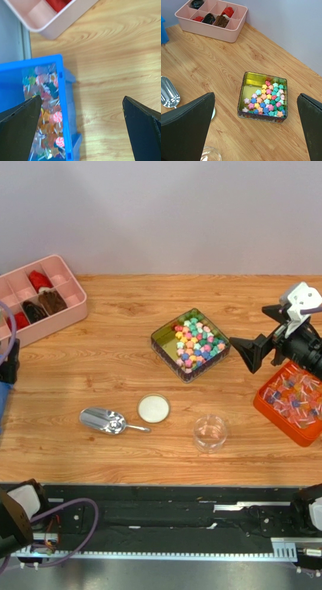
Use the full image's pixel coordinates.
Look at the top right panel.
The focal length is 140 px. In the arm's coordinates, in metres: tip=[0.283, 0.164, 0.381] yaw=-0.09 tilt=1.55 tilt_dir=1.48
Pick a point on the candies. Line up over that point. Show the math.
Candies: at (267, 99)
Going straight down, the gripper lands at: (236, 160)
Offset right in the picture ≈ 0.100 m
Offset up in the picture ≈ 0.207 m
Picture right, in the arm's axes = (cos(yaw), sin(yaw)) = (cos(-0.09), sin(-0.09)) = (0.996, -0.090)
Picture up, in the arm's axes = (-sin(yaw), cos(yaw)) = (0.090, 0.996)
Move = offset right × picture right + offset up × picture up = 0.100 × (0.996, -0.090) + 0.207 × (0.090, 0.996) = (0.118, 0.197) m
Goal = tip + move = (0.283, 0.164) + (0.118, 0.197) = (0.401, 0.361) m
Length of the move = √(0.118² + 0.197²) = 0.230 m
Lined up to begin with (within 0.02 m)? 0.230 ≥ 0.02, so no
